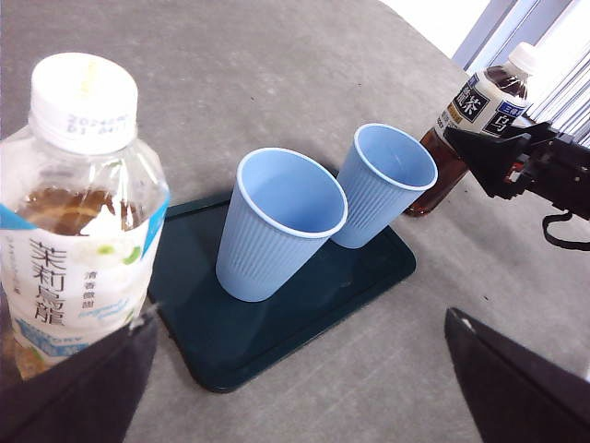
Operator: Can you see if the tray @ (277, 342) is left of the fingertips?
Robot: Yes.
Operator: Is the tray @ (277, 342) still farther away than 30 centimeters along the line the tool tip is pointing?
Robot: No.
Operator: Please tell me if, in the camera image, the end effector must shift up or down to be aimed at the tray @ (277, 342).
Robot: Down.
